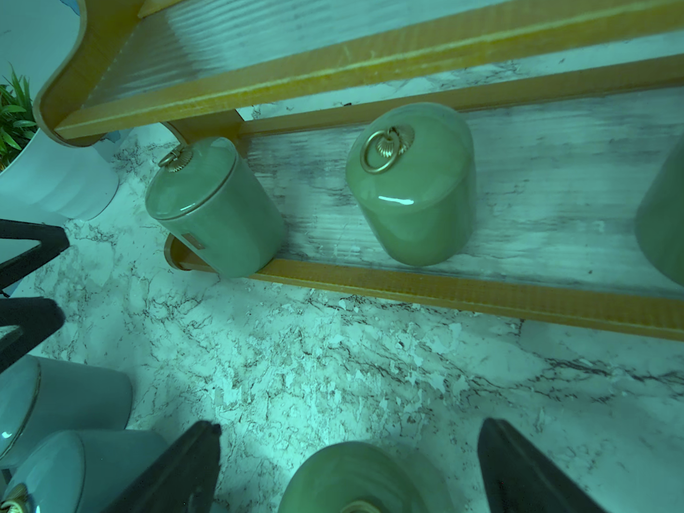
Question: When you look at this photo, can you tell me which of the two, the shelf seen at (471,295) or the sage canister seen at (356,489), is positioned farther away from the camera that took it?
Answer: The shelf

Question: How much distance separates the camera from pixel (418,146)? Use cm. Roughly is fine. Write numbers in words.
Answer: Seventeen centimetres

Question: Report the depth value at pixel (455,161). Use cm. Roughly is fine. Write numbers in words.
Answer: Seventeen centimetres

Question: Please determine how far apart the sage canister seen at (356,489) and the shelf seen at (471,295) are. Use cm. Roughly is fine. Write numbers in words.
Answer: Thirteen centimetres

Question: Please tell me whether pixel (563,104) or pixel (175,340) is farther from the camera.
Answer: Pixel (175,340)

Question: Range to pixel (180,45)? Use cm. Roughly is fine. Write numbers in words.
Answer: Twenty-two centimetres

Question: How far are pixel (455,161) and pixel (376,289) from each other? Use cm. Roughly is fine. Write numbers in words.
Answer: Ten centimetres

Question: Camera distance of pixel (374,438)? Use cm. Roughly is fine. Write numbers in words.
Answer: Twenty-one centimetres

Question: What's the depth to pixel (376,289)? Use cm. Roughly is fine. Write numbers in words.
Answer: Twenty-three centimetres

